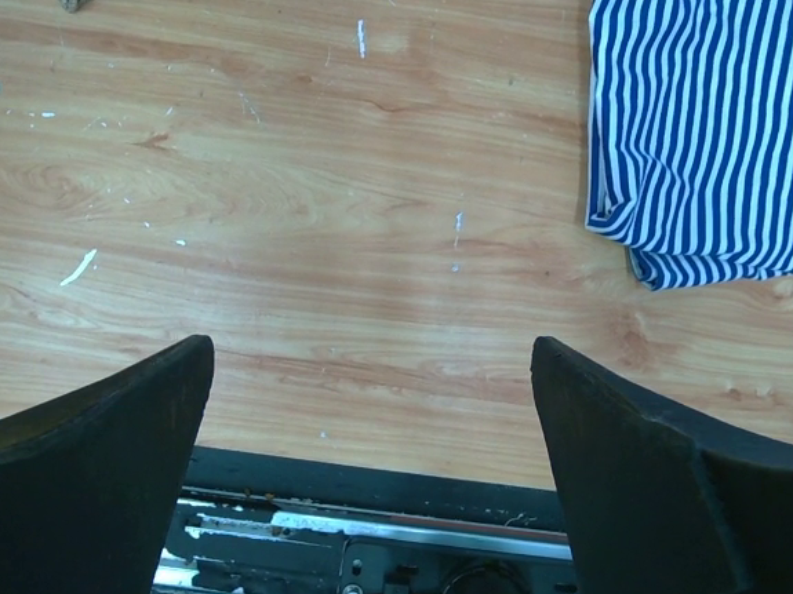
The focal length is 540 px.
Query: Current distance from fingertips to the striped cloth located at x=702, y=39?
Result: 354 millimetres
